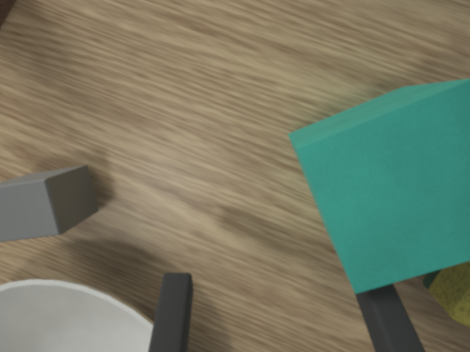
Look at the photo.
how far away is the block at (37, 204) from the camera in this shot
(Unit: millimeters) Number only.
=> 157
how far in front of the tool tip is point (244, 38), along the approach
(Unit: millimeters) Number only.
=> 85
L/R offset to the cube at (393, 181) from the tips (millimeters)? Number only. Positive means right.
=> 36
Side offset from my fingertips to the block at (37, 204) (millimeters)? Number only. Count right as positive.
=> -111
